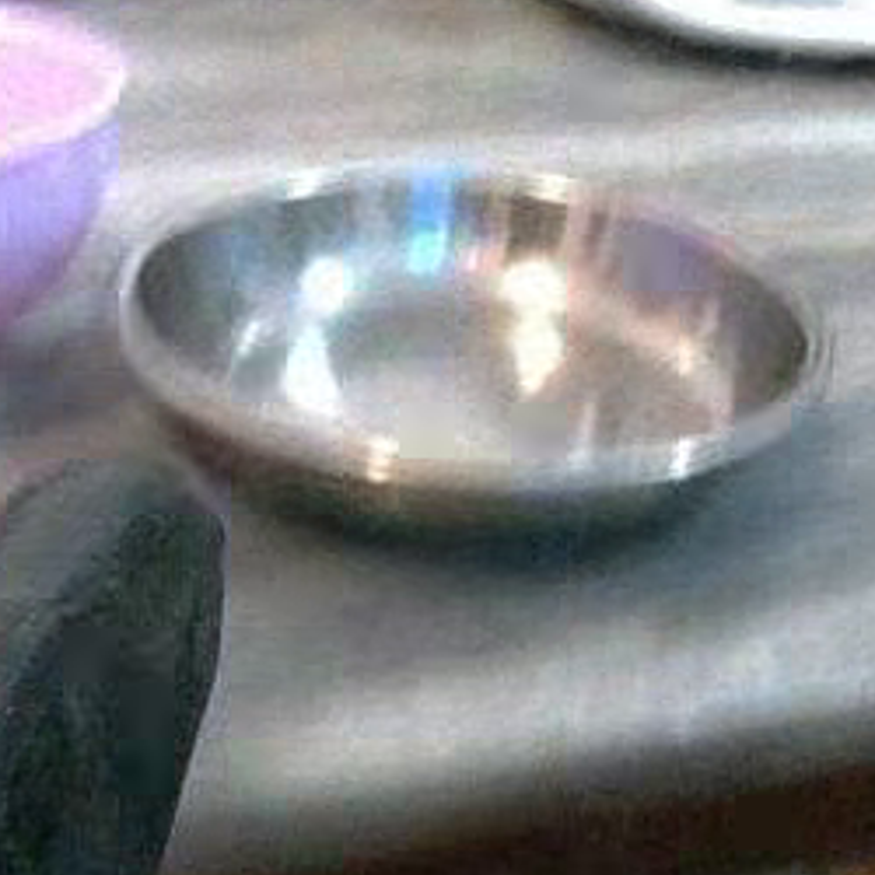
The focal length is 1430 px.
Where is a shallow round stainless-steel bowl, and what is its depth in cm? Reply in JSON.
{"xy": [400, 344], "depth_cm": 34.5}
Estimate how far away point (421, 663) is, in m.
0.257
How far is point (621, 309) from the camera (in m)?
0.364
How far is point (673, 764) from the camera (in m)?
0.250
